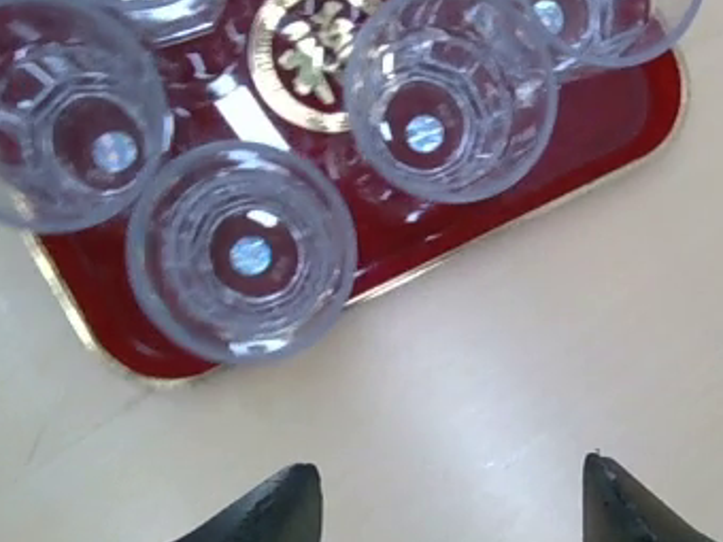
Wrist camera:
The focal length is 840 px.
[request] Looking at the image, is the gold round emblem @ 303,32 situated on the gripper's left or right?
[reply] left
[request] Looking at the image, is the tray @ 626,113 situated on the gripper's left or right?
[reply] right
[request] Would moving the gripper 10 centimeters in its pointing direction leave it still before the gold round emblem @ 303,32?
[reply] Yep
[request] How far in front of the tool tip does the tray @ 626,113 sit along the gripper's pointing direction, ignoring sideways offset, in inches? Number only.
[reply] 7.8
